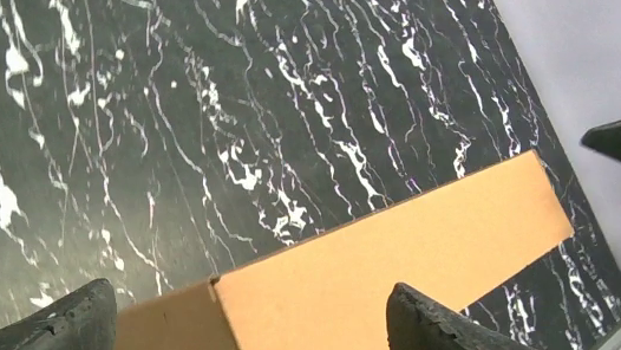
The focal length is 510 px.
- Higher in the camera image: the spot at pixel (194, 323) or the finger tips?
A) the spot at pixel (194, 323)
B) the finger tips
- B
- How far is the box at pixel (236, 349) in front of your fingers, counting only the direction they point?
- 0.008 m
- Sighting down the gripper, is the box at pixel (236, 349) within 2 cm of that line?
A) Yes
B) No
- B
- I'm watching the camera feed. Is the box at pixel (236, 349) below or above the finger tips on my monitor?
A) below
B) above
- A
